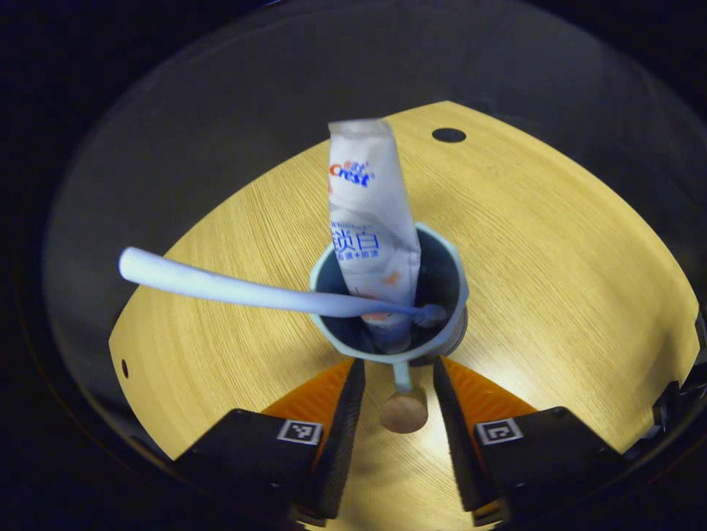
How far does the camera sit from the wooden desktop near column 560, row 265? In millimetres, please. About 187 millimeters from the camera.
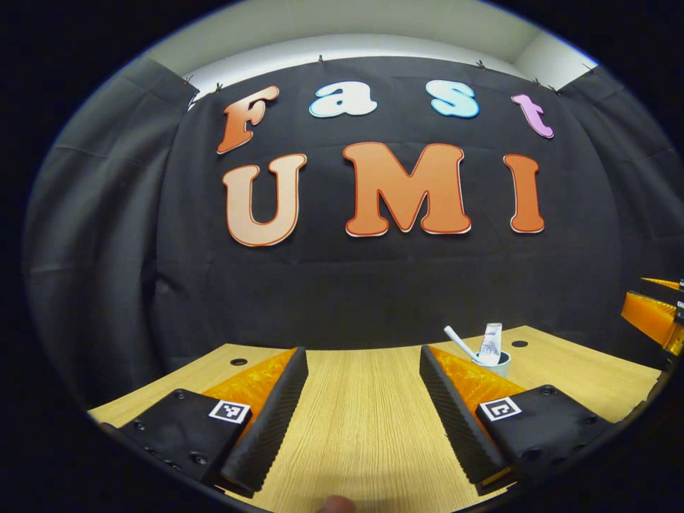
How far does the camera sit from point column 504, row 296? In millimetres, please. About 580 millimeters from the camera.
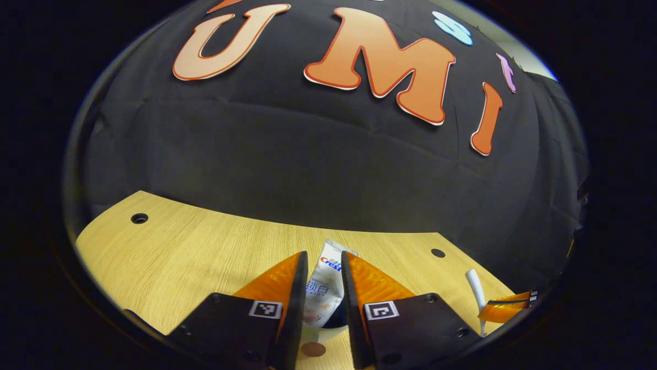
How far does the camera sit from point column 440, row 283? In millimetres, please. About 326 millimeters from the camera.
